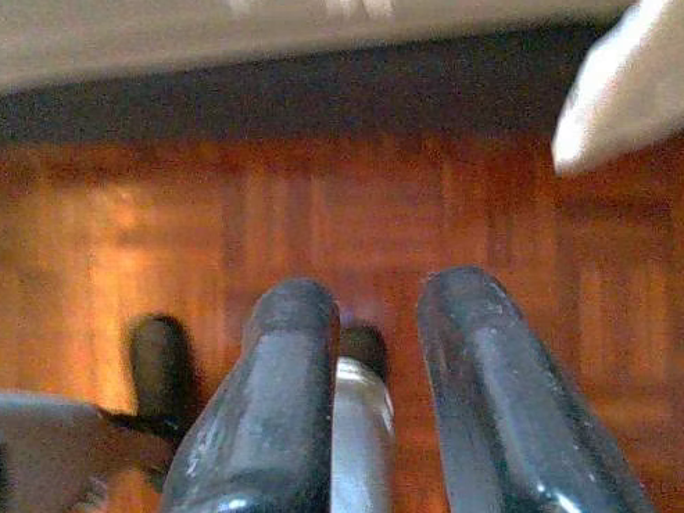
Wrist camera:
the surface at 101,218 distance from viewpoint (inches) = 26.9
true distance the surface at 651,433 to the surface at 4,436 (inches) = 25.9
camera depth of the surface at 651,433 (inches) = 25.5
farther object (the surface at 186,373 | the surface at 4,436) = surface at 186,373
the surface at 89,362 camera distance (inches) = 27.0
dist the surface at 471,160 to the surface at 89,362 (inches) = 20.3
